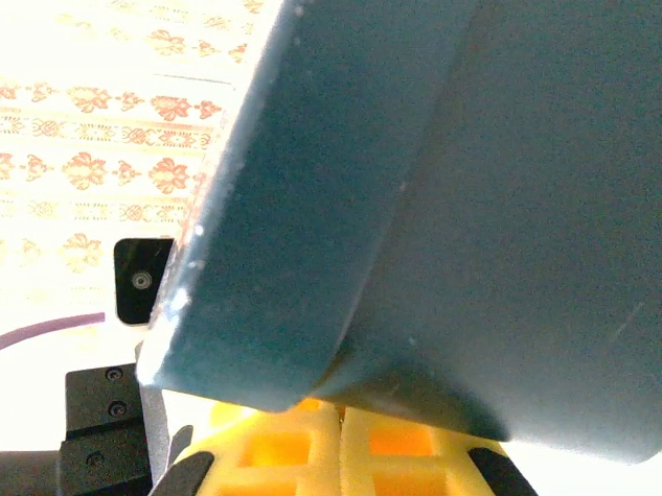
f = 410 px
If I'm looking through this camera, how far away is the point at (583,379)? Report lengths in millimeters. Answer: Roughly 64 millimeters from the viewpoint.
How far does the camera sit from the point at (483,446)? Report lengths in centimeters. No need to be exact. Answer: I'd estimate 6 centimeters.
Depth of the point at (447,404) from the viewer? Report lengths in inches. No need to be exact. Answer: That's 3 inches.
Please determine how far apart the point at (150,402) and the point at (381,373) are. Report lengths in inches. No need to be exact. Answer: Best guess: 4 inches.
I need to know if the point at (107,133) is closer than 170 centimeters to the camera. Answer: yes
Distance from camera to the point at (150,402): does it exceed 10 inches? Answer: no
